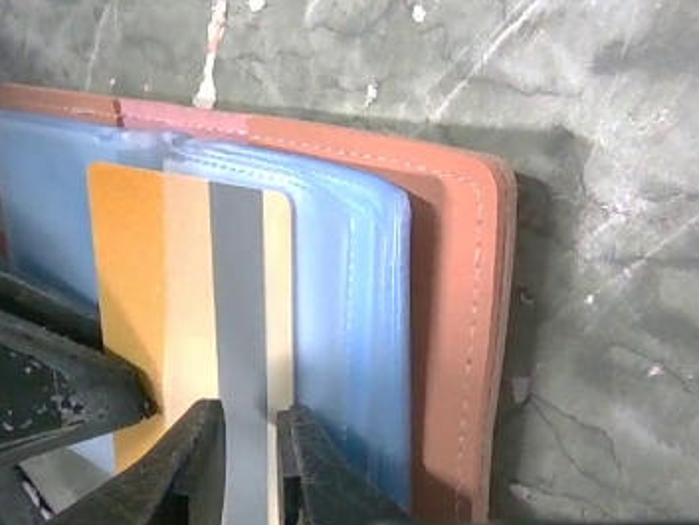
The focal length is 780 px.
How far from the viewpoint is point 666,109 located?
99 millimetres

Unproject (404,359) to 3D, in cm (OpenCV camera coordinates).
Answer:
(0.9, 1.5, 12.2)

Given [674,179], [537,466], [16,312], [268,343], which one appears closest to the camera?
[674,179]

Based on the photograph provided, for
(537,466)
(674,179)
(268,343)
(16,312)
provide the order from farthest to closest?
1. (16,312)
2. (268,343)
3. (537,466)
4. (674,179)

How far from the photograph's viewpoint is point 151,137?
0.523ft

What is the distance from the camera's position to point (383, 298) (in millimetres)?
122

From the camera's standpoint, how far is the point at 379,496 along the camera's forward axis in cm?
9.5

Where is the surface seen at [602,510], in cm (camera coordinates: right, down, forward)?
(3.7, 3.7, 11.6)

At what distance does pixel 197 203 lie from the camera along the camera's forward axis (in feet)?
0.48

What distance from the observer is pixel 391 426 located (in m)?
0.13

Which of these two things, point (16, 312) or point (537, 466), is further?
point (16, 312)

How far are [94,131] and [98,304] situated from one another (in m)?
0.04

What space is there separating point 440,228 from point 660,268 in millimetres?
30

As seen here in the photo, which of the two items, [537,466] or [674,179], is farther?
[537,466]

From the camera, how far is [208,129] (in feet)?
0.50

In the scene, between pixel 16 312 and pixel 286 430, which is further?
pixel 16 312

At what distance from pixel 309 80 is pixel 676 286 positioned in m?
0.07

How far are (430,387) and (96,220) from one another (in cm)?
8.7

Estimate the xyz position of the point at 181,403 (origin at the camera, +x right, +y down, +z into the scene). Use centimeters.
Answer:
(-3.7, 3.1, 16.5)

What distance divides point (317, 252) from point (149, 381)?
0.06 m

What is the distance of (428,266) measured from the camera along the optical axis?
0.12 meters

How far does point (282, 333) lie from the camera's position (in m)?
0.14

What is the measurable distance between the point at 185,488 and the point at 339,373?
0.04 metres
